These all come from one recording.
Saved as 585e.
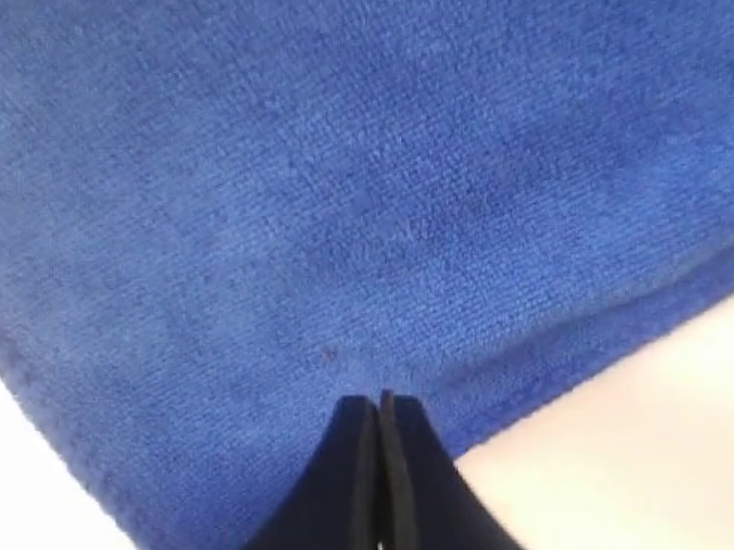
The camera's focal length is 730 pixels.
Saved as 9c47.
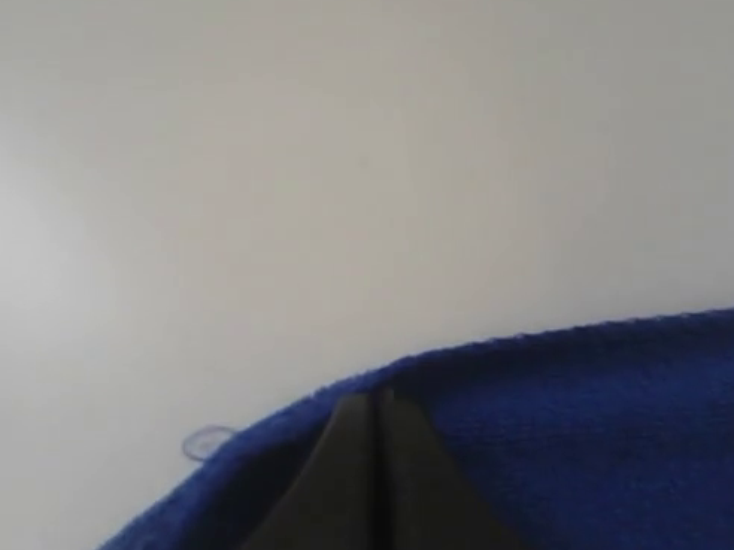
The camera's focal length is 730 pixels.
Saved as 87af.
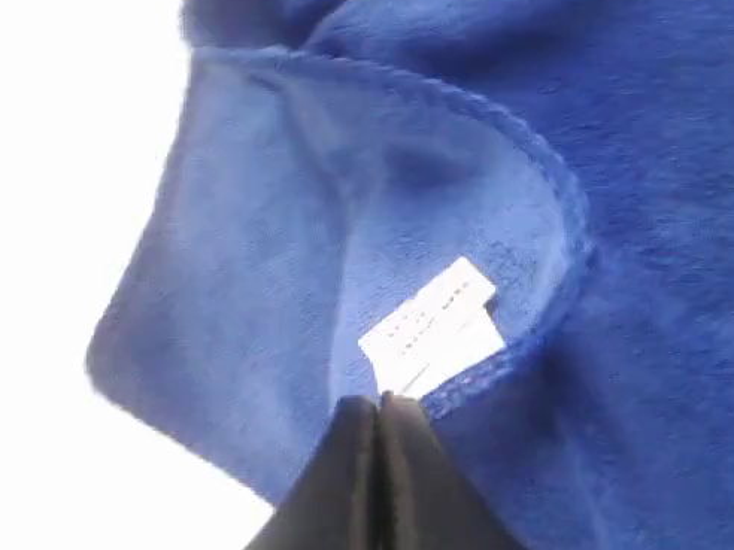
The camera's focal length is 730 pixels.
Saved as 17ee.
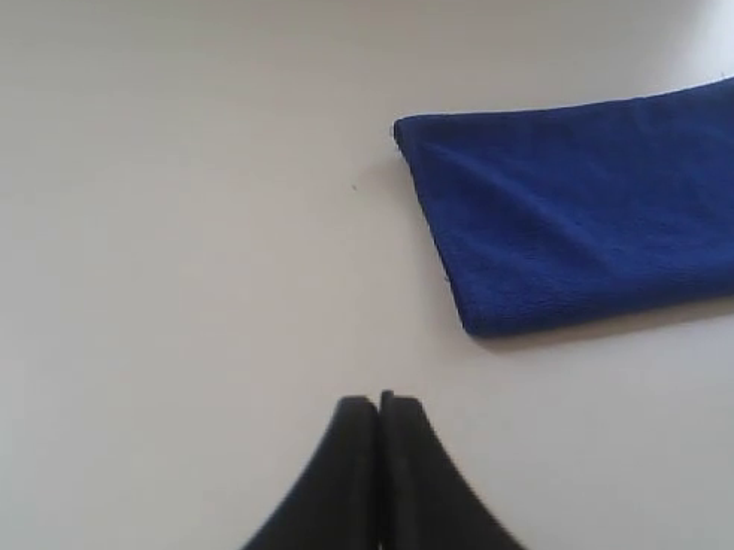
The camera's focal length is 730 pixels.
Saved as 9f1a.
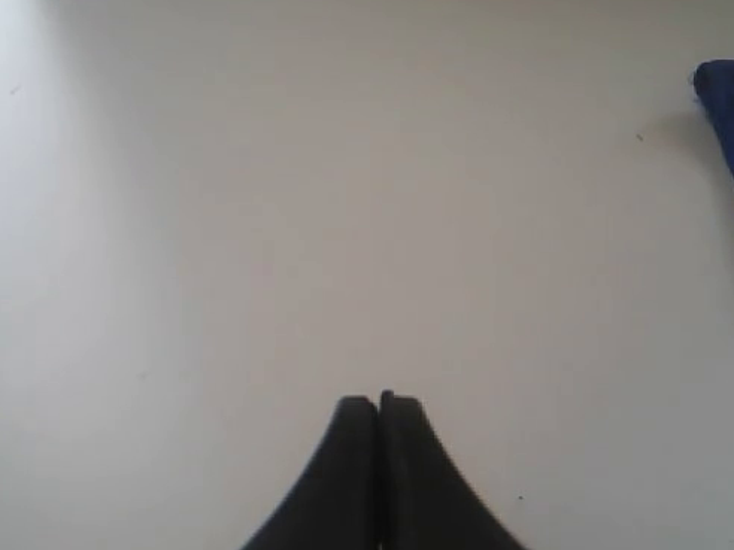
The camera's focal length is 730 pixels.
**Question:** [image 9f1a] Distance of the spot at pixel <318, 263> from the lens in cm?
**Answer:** 32.4cm

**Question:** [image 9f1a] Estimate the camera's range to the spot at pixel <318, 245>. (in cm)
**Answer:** 33.3cm

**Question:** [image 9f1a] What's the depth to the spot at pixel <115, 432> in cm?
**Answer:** 26.4cm

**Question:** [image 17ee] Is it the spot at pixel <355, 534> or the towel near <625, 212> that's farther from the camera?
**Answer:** the towel near <625, 212>

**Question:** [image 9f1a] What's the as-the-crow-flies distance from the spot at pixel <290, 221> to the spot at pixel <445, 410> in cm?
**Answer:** 12.7cm

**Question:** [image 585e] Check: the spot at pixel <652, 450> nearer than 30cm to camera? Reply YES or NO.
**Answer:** YES

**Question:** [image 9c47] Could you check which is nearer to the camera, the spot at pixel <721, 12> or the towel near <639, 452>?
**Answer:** the towel near <639, 452>

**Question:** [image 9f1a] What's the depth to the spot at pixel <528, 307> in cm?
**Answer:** 30.1cm

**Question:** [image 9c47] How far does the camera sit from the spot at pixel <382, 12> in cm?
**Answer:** 18.2cm

